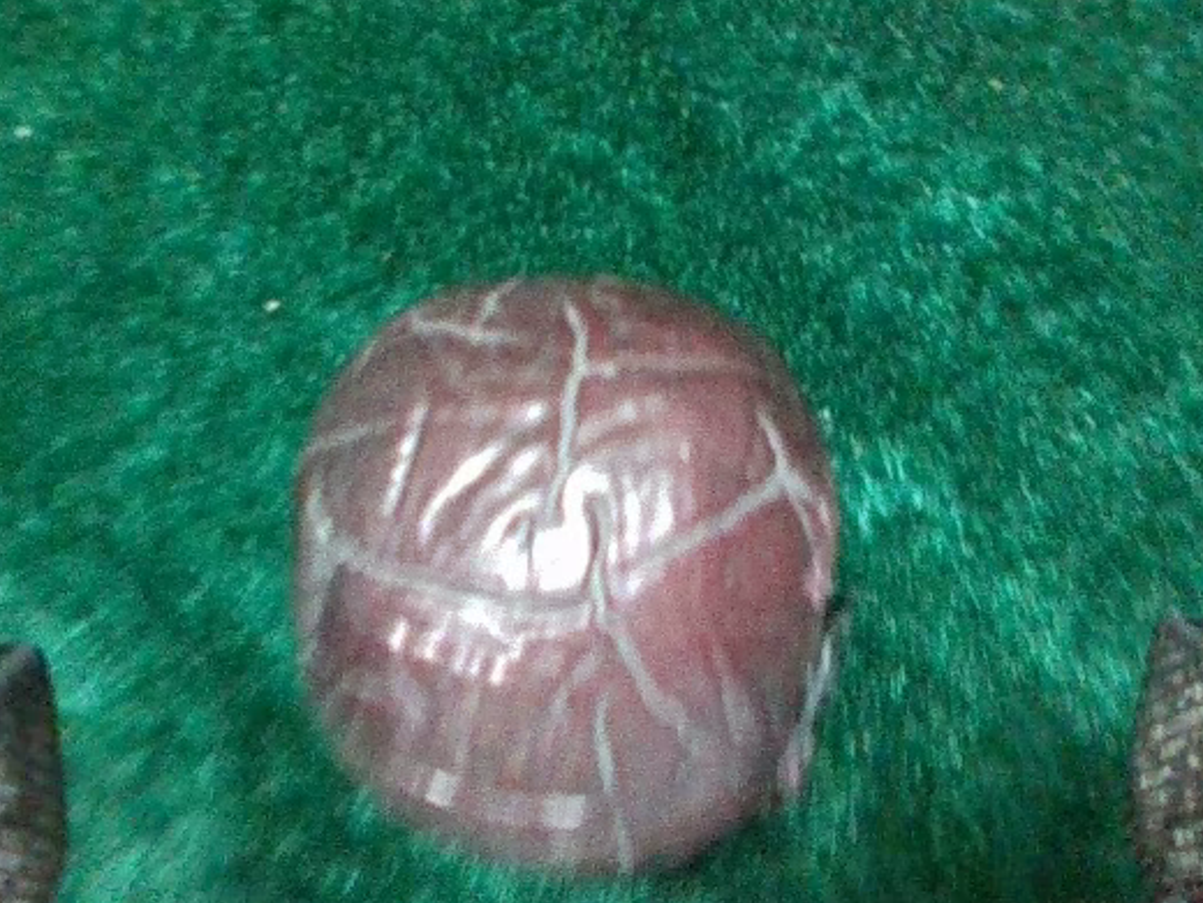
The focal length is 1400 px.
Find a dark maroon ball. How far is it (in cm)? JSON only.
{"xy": [567, 501], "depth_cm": 11.6}
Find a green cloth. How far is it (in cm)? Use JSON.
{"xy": [917, 93], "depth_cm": 16.1}
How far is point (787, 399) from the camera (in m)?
0.13
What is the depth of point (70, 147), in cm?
16.8
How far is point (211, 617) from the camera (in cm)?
17.9
